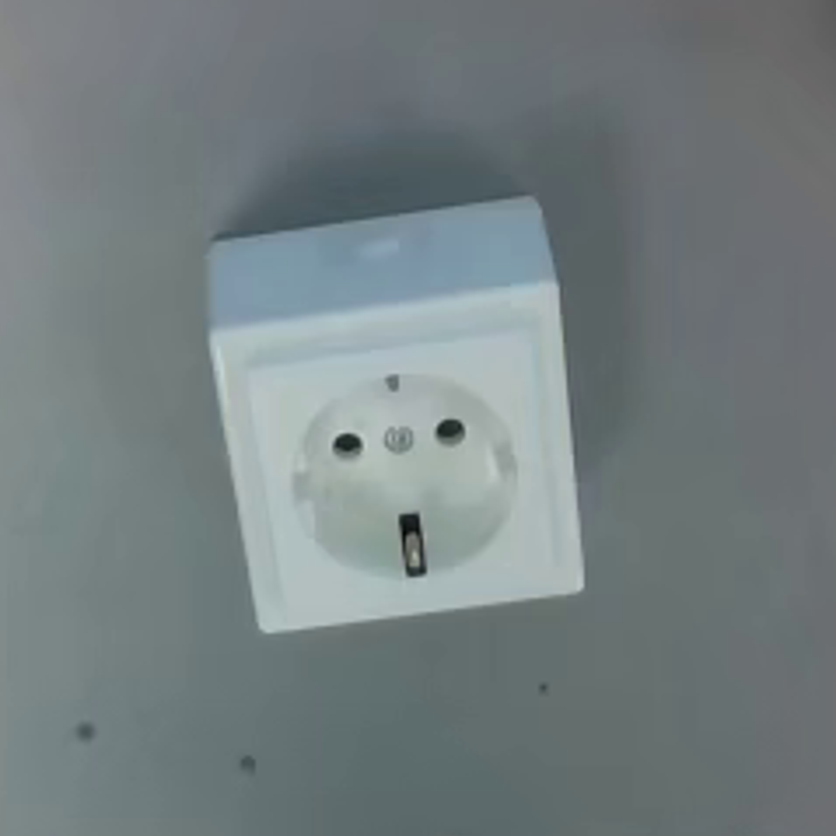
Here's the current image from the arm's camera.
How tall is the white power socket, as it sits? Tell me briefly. It stands 0.052 m high.
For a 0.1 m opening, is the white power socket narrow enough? Yes.
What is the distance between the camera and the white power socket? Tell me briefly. Estimated at 0.370 m.
